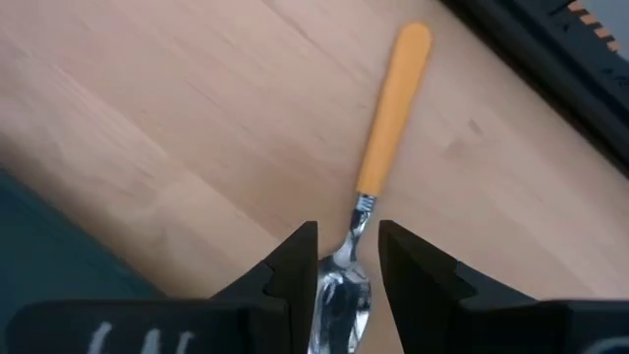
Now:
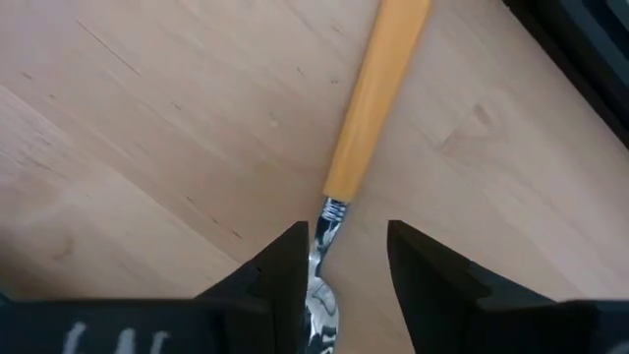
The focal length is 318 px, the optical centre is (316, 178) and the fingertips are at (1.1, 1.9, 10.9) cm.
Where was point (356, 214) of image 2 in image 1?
[382, 206]
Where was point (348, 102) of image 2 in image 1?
[372, 122]
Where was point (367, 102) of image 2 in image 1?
[386, 121]
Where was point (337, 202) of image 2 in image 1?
[367, 196]
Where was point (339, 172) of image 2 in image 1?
[368, 173]
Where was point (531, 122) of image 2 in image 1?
[515, 133]
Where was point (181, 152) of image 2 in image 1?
[248, 164]
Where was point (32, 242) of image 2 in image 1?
[138, 233]
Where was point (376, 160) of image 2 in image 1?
[396, 164]
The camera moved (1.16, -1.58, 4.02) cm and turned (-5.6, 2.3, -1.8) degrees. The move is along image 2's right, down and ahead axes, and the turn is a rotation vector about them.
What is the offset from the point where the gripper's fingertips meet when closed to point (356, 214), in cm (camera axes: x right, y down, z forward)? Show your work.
Match in image 1: (382, 206)
Lens distortion: small
Without the rotation = (382, 206) rotated by (5.6, -2.3, 1.8) degrees = (368, 177)
Disparity in y = 177 - 214 = -37 px
Pixels from centre = 177 - 178 = -1 px
Depth = (focal length × move down - pixels from centre × move ahead) / disparity = (318 × (-1.58) - (-1) × 4.02) / (-37) = (-502.44 - (-4.02)) / (-37) = -498.42 / (-37) = 13.5 cm
Right of the camera = (x - centre x) × depth / focal length = (356 - 316) × 13.5 / 318 = 1.7 cm
Down from the camera = (y - centre y) × depth / focal length = (214 - 178) × 13.5 / 318 = 1.5 cm
Offset = (right, down, depth) - fingertips = (1.7, 1.5, 13.5) - (1.1, 1.9, 10.9) = (0.6, -0.4, 2.6) cm
Would the fingertips close on that exact spot? no
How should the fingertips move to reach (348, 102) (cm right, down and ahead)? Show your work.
Match in image 1: (372, 122)
Lens distortion: small
Without the rotation = (372, 122) rotated by (5.6, -2.3, 1.8) degrees = (362, 91)
Disparity in x = 362 - 348 = 14 px
Pixels from centre = 362 - 316 = 46 px
Depth = (focal length × move right - pixels from centre × move ahead) / disparity = (318 × 1.16 - 46 × 4.02) / 14 = (368.88 - 184.92) / 14 = 183.96 / 14 = 13.1 cm
Right of the camera = (x - centre x) × depth / focal length = (348 - 316) × 13.1 / 318 = 1.3 cm
Down from the camera = (y - centre y) × depth / focal length = (102 - 178) × 13.1 / 318 = -3.1 cm
Offset = (right, down, depth) - fingertips = (1.3, -3.1, 13.1) - (1.1, 1.9, 10.9) = (0.2, -5.0, 2.2) cm
Would the fingertips close on that exact spot? no
